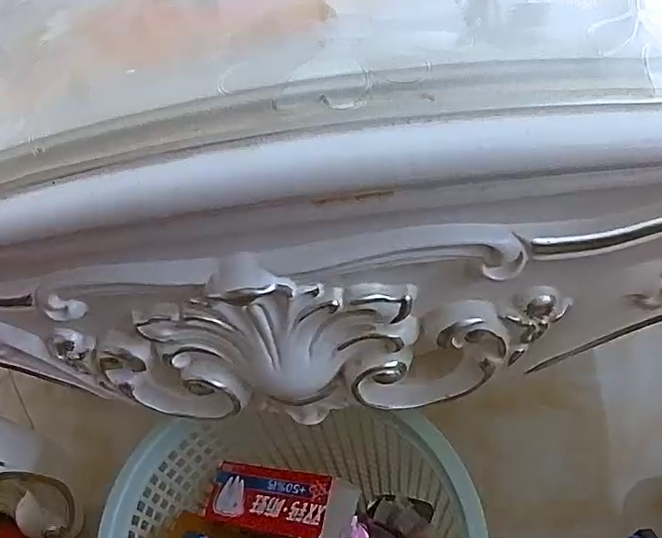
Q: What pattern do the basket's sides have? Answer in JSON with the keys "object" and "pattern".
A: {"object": "plastic basket", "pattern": "a lattice of small openings and slots"}
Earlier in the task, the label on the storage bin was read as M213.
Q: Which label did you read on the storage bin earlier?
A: The storage bin's label was M213.
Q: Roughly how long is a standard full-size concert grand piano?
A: About 2.7 metres
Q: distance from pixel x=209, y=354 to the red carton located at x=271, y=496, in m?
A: 0.149
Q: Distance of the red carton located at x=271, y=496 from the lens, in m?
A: 0.362
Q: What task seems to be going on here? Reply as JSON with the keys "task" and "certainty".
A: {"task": "possibly tidying up or throwing items into a basket under the furniture edge", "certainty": "low"}
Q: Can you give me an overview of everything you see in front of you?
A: I'm looking down at the edge of an ornate white piece of furniture with silver-trimmed carving and a pale, glossy top. Below it, a light green-blue plastic basket holds a red box and some other items, and the floor looks beige.
